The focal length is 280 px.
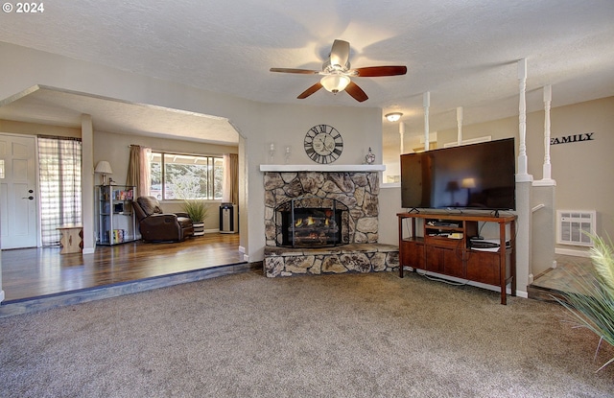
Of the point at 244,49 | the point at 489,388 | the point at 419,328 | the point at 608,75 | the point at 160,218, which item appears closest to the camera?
the point at 489,388

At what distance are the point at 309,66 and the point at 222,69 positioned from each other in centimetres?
103

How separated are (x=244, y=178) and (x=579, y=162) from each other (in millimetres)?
5563

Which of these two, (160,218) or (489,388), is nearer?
(489,388)

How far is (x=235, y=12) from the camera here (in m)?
2.25

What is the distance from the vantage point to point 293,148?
4578mm

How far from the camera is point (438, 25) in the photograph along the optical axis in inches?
96.3

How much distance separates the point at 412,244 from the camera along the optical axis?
12.5 feet

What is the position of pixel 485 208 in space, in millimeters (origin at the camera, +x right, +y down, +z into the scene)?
(2081, 112, 3209)

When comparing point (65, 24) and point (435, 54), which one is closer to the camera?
point (65, 24)

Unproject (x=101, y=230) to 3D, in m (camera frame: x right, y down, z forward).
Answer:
(-4.47, 0.69, 5.99)

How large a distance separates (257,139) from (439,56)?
2.71 metres

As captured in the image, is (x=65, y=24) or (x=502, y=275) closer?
(x=65, y=24)

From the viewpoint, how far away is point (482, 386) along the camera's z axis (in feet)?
5.42

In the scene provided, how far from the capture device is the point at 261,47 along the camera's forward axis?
278cm

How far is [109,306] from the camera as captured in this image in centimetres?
290

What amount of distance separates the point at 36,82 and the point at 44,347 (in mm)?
2466

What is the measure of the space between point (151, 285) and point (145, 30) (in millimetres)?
2805

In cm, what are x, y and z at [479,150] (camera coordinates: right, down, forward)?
(207, -59, 332)

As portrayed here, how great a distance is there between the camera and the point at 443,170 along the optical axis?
365cm

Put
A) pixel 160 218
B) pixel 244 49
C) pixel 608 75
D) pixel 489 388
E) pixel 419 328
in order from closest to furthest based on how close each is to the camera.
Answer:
pixel 489 388 → pixel 419 328 → pixel 244 49 → pixel 608 75 → pixel 160 218

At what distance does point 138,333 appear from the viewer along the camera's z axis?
234 cm

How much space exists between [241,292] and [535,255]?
3755mm
